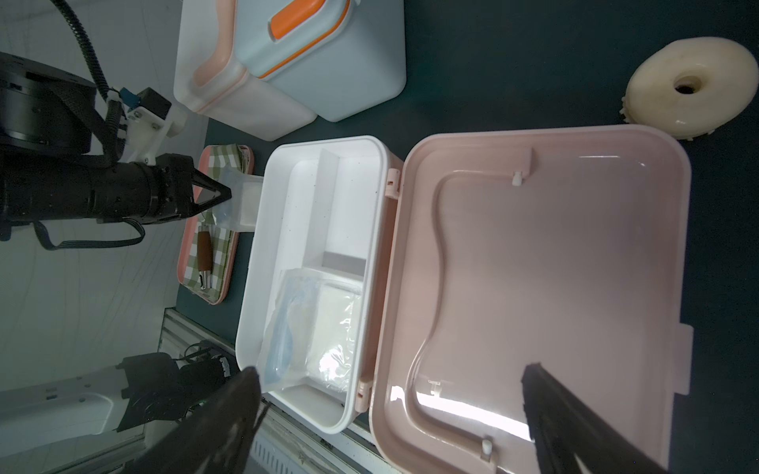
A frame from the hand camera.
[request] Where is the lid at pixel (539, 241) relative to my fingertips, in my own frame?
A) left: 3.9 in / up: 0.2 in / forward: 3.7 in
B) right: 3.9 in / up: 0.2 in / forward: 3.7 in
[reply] B) right: 3.9 in / up: 0.2 in / forward: 3.7 in
